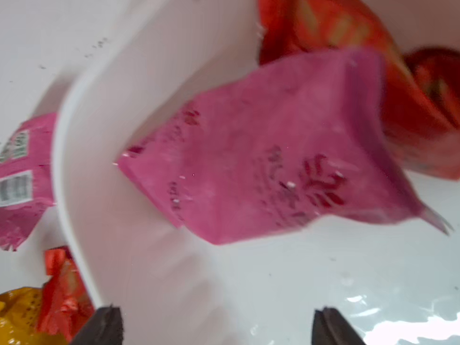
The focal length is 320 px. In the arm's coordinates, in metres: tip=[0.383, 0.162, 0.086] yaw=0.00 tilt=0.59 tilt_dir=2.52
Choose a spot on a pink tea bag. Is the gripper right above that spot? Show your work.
Pink tea bag: pixel (271, 155)
Going straight down, the gripper lands at: (297, 237)
Error right in the image ≈ 0.005 m, after correcting for the viewing angle (in raw pixels, the point is left of the landing spot)
Error up in the image ≈ 0.046 m
Image right, in the arm's axes = (cos(yaw), sin(yaw)) = (cos(0.00), sin(0.00)) = (1.000, 0.000)
Image up, in the arm's axes = (-sin(yaw), cos(yaw)) = (0.000, 1.000)
Move = error right · image right + error up · image up = 0.005 · (1.000, 0.000) + 0.046 · (0.000, 1.000) = (0.005, 0.046) m
Goal = tip + move = (0.383, 0.162) + (0.005, 0.046) = (0.388, 0.208) m
Distance to move = √(0.005² + 0.046²) = 0.046 m
Lined up (within 0.02 m)? 0.046 ≥ 0.02, so no
